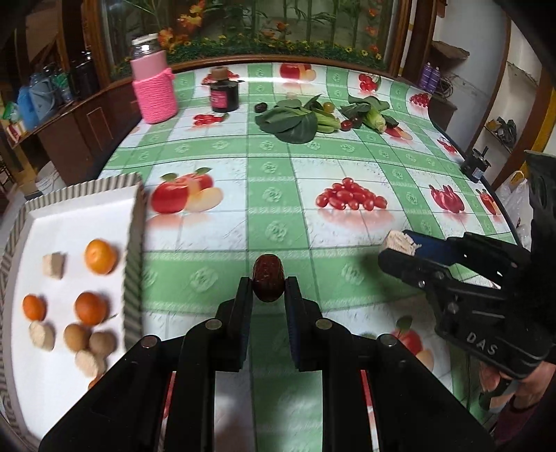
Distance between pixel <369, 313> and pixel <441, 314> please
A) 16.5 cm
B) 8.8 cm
B) 8.8 cm
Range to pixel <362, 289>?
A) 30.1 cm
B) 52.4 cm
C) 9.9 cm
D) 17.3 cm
D) 17.3 cm
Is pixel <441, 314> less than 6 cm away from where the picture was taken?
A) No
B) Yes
A) No
